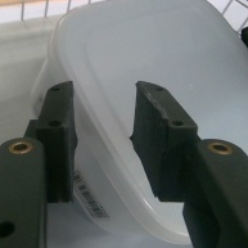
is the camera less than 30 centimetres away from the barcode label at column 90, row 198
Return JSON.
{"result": true}
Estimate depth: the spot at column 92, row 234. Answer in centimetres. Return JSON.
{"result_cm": 16.0}
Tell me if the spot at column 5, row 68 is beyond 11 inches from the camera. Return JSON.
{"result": false}
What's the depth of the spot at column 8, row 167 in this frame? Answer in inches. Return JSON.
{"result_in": 2.4}
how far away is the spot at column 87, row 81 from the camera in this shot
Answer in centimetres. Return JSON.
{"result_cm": 11.7}
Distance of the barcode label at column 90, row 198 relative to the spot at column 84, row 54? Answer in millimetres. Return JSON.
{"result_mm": 72}
